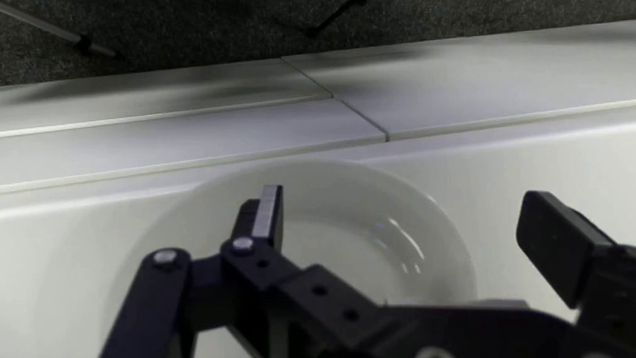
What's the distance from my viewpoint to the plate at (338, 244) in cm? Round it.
It's roughly 28 centimetres from the lens.
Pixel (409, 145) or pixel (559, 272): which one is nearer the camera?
Pixel (559, 272), by the look of it.
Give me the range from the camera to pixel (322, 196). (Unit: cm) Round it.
It's 26 centimetres away.
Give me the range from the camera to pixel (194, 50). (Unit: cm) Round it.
I'd estimate 104 centimetres.
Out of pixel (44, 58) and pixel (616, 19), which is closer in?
Pixel (44, 58), by the look of it.
